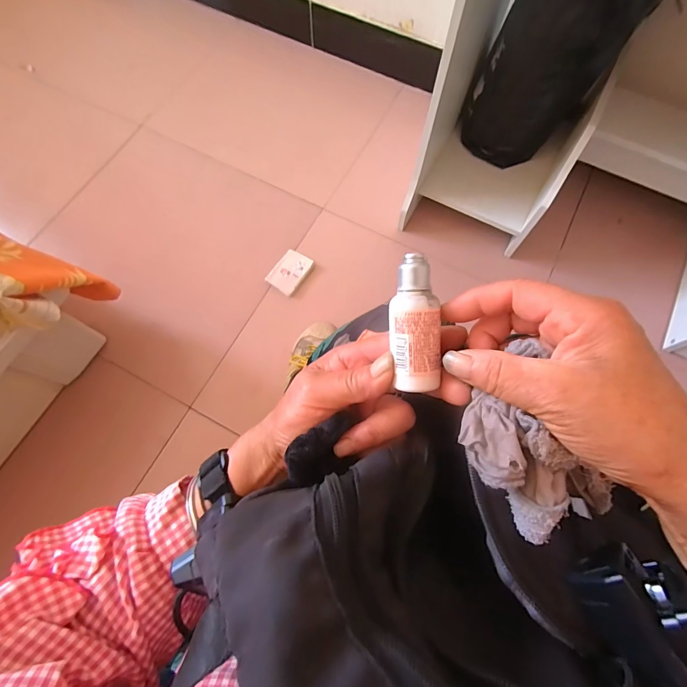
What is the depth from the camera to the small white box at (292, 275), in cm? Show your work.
Edges: (303, 255), (276, 289)
Physical span parallel to the image plane ≈ 10.8 cm
Span in the image = √((303 − 276)² + (289 − 255)²) = 43 px
Focal length ≈ 380 px
Distance from the camera = focal length × physical span / span in the image = 380 × 10.8 / 43 = 95.4 cm
